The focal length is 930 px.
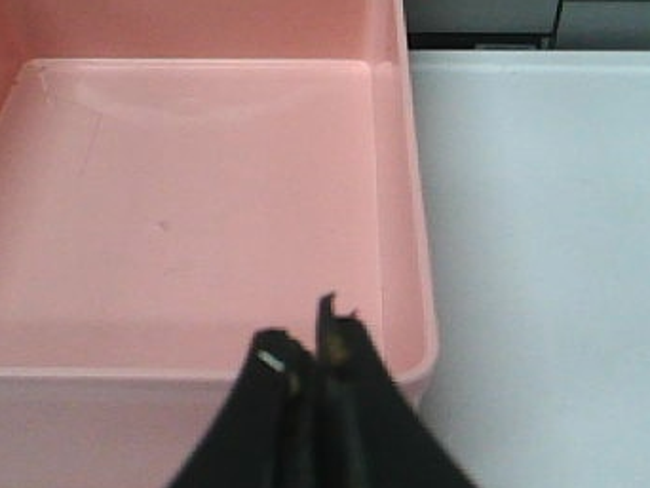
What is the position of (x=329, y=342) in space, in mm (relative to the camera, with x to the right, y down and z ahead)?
(1, 11, 110)

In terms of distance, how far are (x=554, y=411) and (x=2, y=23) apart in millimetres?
370

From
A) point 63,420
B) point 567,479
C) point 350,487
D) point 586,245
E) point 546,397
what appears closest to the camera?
point 350,487

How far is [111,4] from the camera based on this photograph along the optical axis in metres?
0.543

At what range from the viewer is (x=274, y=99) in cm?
54.5

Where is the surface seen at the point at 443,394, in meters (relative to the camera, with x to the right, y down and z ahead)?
(0.050, 0.063, 0.412)

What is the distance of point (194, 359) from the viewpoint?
41.8 centimetres

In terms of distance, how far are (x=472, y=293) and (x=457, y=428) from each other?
2.87 inches

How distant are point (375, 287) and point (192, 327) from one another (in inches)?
3.43

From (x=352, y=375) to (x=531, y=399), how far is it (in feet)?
1.073

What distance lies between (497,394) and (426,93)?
0.208m

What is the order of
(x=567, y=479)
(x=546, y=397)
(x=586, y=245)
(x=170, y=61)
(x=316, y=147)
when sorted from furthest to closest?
(x=170, y=61) → (x=316, y=147) → (x=586, y=245) → (x=546, y=397) → (x=567, y=479)

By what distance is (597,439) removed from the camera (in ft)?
1.310

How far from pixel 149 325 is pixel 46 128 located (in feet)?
0.528

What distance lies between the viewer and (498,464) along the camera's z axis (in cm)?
39.0

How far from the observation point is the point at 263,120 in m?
0.531

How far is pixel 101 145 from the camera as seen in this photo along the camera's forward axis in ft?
1.693

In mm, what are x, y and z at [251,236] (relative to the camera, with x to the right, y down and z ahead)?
(-37, -4, 470)

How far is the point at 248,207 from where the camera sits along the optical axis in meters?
0.483

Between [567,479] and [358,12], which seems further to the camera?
[358,12]

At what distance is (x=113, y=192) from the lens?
49.0cm

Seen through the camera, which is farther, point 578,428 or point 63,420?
point 578,428

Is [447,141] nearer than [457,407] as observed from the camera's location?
No
